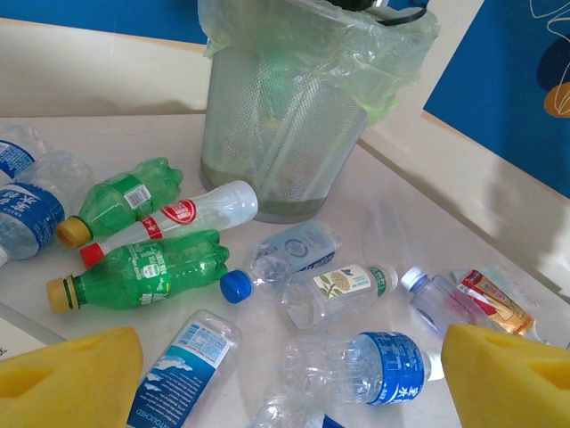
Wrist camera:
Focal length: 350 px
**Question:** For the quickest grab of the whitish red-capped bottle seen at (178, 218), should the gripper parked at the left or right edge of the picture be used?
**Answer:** Left

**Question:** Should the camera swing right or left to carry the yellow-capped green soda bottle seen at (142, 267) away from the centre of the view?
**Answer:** Right

